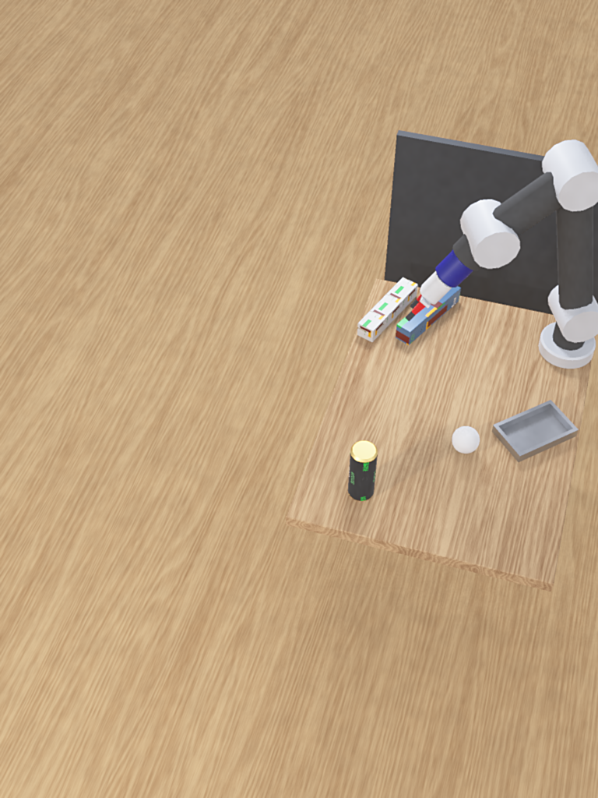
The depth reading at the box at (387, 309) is 2.5 m.
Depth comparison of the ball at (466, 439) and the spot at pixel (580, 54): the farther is the spot at pixel (580, 54).
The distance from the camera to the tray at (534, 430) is 2.3 m.
